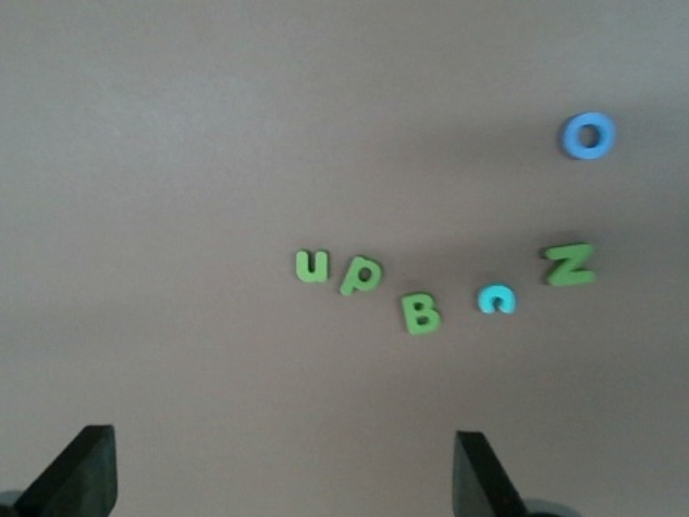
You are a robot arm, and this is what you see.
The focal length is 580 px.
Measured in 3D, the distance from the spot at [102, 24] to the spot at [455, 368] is 384 mm.
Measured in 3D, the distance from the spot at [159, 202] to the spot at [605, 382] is 387 mm.
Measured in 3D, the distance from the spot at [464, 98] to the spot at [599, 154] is 108 mm.
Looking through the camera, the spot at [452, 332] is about 468 mm away.
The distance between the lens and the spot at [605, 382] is 475 mm.
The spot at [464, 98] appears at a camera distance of 428 mm.
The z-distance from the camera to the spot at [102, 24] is 418 mm.
